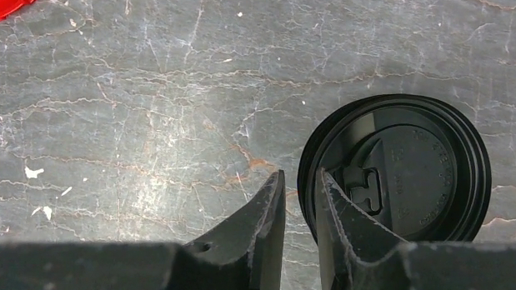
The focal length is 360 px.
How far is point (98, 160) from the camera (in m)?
0.214
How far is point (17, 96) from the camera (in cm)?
21.1
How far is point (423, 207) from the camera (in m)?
0.187
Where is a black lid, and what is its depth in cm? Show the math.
Location: (398, 146)
Endpoints: (298, 168), (489, 167)
Apparent size = √((489 - 298)² + (168 - 167)²) = 191 px
Physical size ≈ 9.8 cm
Depth = focal length · physical size / apparent size = 360 · 9.8 / 191 = 18.5 cm
